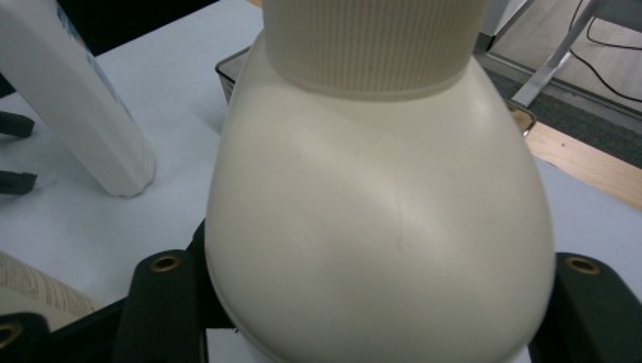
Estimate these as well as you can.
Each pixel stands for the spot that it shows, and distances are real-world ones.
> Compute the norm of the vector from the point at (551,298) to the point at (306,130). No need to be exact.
approx. 7 centimetres
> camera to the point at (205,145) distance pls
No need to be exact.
approx. 36 centimetres
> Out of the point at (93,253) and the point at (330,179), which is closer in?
the point at (330,179)
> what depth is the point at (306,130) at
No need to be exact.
approx. 6 centimetres
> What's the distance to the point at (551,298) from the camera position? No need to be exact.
approx. 7 centimetres
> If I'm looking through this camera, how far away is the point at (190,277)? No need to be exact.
approx. 7 centimetres
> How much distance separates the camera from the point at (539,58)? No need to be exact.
approx. 152 centimetres
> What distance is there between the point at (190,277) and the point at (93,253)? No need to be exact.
approx. 28 centimetres
